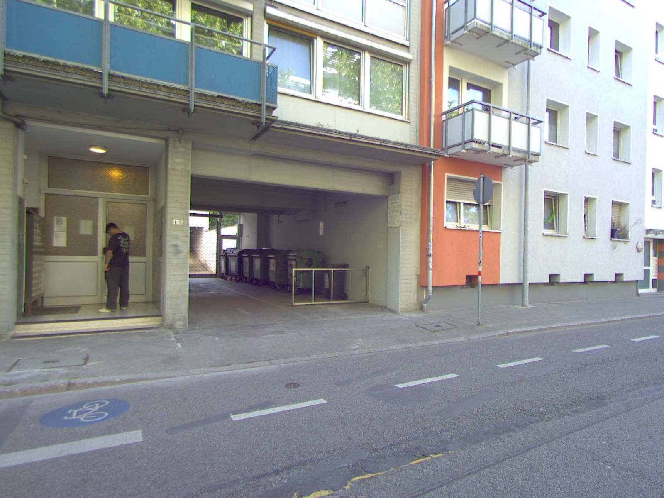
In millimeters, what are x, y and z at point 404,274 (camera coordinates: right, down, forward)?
(1809, 610, 10078)

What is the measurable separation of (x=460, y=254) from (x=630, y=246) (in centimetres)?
873

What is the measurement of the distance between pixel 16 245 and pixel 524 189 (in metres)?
11.9

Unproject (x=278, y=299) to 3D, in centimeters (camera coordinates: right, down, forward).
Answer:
(-146, 133, 1129)

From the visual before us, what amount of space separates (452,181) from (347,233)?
11.4 feet

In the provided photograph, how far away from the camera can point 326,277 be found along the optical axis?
12.3m

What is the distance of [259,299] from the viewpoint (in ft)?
36.6

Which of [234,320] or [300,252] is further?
[300,252]

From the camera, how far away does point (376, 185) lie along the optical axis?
10353mm

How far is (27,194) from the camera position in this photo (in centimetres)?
860

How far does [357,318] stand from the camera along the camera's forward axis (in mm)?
8778

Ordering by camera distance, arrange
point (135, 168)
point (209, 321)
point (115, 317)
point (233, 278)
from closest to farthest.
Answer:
point (115, 317) → point (209, 321) → point (135, 168) → point (233, 278)

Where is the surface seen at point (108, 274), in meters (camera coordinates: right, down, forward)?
(-4.31, 0.48, 8.16)

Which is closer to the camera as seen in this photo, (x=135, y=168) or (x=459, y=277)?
(x=135, y=168)

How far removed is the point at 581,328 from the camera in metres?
8.55

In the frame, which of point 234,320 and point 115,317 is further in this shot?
point 234,320

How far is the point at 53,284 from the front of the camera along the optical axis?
8929 mm

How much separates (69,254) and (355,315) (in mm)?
6239

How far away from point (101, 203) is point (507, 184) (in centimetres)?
1040

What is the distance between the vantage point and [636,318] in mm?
9889

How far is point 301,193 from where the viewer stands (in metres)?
14.4

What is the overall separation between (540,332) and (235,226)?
16.5m

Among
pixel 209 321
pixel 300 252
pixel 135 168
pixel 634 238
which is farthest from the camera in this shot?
pixel 634 238
